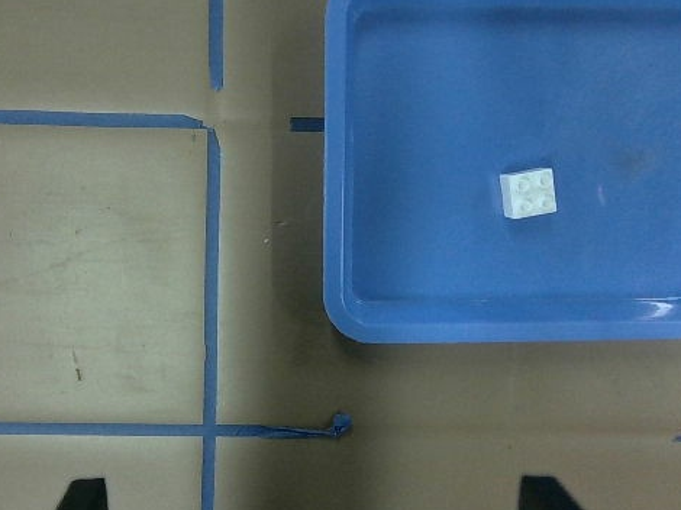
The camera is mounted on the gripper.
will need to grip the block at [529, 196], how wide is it ~3.7 cm
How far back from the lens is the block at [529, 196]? ~48.7 cm
